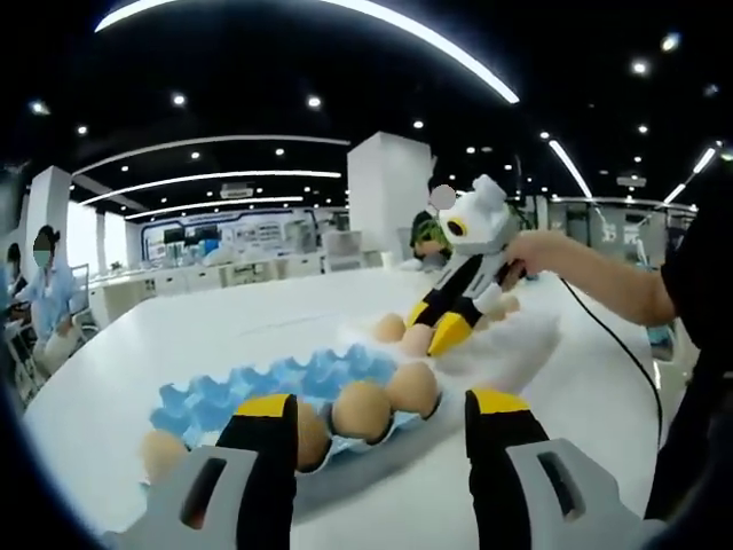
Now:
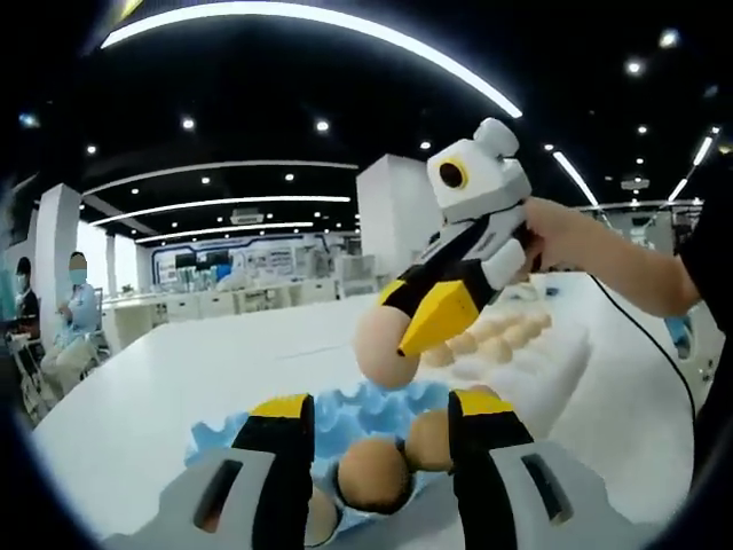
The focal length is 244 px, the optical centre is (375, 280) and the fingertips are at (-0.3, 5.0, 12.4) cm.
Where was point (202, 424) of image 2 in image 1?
[170, 386]
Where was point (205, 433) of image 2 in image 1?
[172, 394]
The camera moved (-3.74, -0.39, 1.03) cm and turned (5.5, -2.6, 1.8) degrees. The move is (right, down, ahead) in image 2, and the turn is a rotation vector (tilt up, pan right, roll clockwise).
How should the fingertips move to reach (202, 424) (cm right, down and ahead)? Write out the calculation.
Match in image 1: (170, 386)
Lens distortion: too large to triangulate
Depth by eye ≈ 14.9 cm
Right of the camera ≈ -15.7 cm
Down from the camera ≈ 13.0 cm
From the fingertips = (right, down, depth) - fingertips = (-15.7, 13.0, 14.9) - (-0.3, 5.0, 12.4) = (-15.4, 8.0, 2.5) cm
Between the fingers? no
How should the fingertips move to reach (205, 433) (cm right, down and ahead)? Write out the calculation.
Match in image 1: (172, 394)
Lens distortion: too large to triangulate
Depth by eye ≈ 14.2 cm
Right of the camera ≈ -14.9 cm
Down from the camera ≈ 13.4 cm
From the fingertips = (right, down, depth) - fingertips = (-14.9, 13.4, 14.2) - (-0.3, 5.0, 12.4) = (-14.6, 8.4, 1.8) cm
Between the fingers? no
